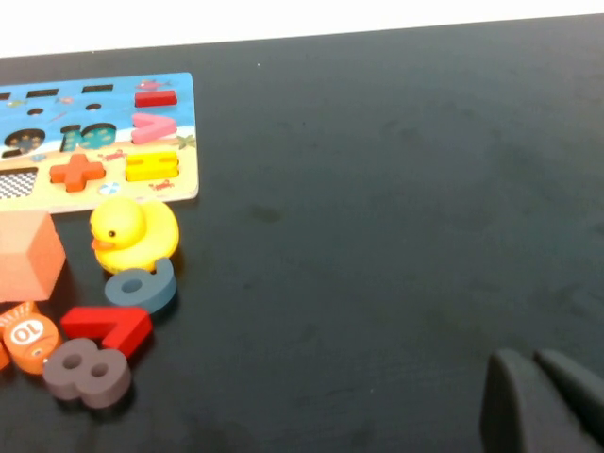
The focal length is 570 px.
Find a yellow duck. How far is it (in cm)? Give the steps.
Location: (134, 234)
Edges: (93, 236), (177, 231)
Size in pixels = √((177 − 93)² + (236 − 231)²) = 84 px
Physical size ≈ 4.3 cm
Depth = focal length × physical size ÷ size in pixels = 570 × 4.3 ÷ 84 = 29.2 cm
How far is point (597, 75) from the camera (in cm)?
49.0
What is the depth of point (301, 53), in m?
0.527
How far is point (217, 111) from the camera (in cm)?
44.5
